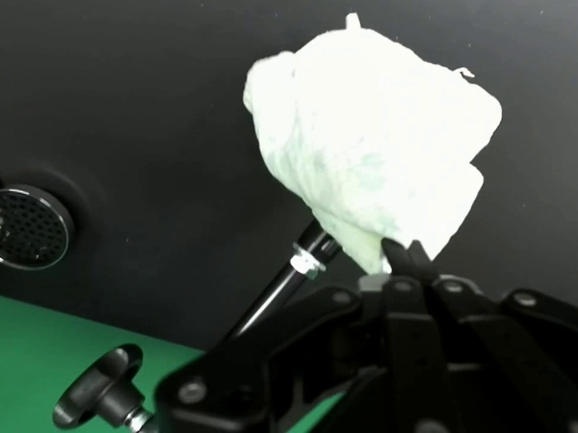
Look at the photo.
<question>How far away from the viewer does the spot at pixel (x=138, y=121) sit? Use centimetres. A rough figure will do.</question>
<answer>The spot at pixel (x=138, y=121) sits 44 centimetres from the camera.</answer>
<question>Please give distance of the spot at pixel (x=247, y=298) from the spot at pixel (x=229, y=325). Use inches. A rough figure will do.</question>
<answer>Measured in 3D, the distance from the spot at pixel (x=247, y=298) to the spot at pixel (x=229, y=325) is 2 inches.</answer>
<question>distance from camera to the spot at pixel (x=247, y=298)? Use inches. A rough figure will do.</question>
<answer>From the lens, the spot at pixel (x=247, y=298) is about 21 inches away.</answer>
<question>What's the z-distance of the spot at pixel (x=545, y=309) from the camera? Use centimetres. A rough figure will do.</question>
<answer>The distance from the camera to the spot at pixel (x=545, y=309) is 11 centimetres.</answer>
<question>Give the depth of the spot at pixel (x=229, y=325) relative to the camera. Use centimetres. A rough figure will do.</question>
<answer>The spot at pixel (x=229, y=325) is at a depth of 55 centimetres.</answer>
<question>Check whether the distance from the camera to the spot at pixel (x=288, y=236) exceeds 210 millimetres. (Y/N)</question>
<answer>Y</answer>
